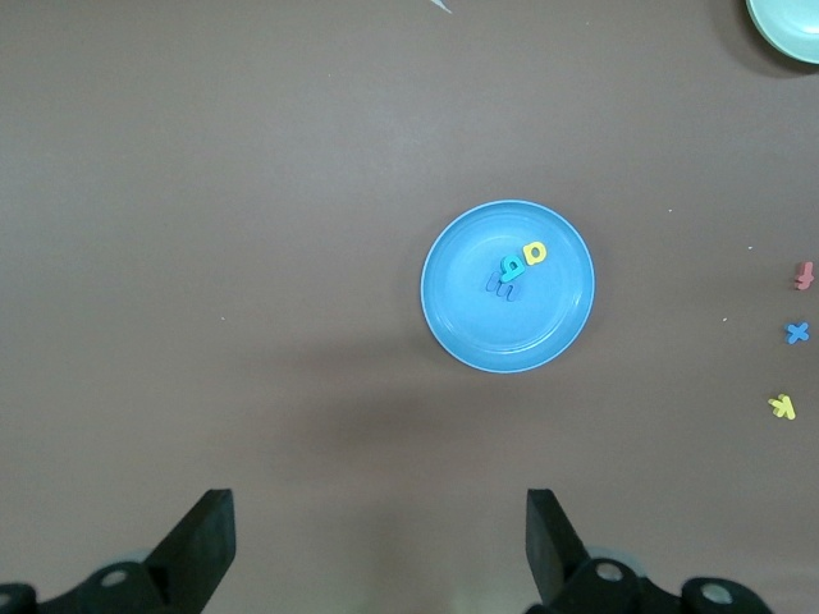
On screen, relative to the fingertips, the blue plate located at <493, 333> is higher.
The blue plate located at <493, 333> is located 43.6 centimeters from the end effector's fingertips.
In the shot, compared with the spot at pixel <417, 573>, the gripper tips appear higher.
